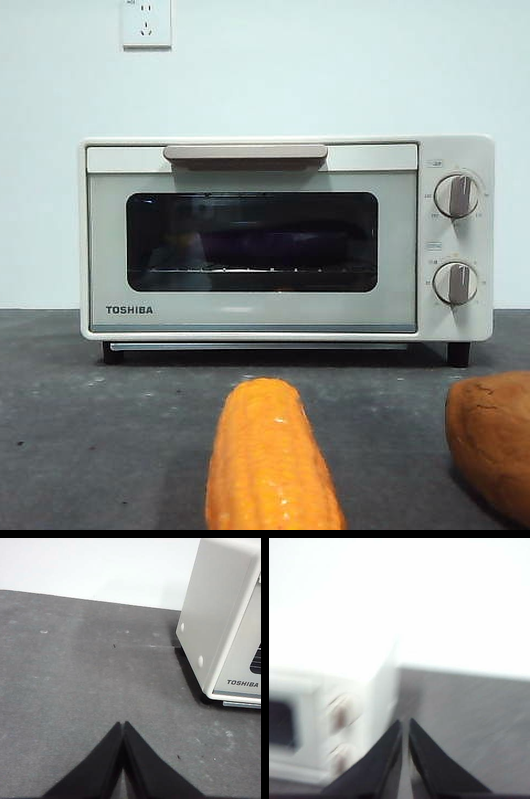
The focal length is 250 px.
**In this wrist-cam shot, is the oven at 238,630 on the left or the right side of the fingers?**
Right

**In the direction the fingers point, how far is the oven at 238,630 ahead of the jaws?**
16.9 centimeters

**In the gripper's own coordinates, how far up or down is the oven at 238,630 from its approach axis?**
1.4 centimeters up

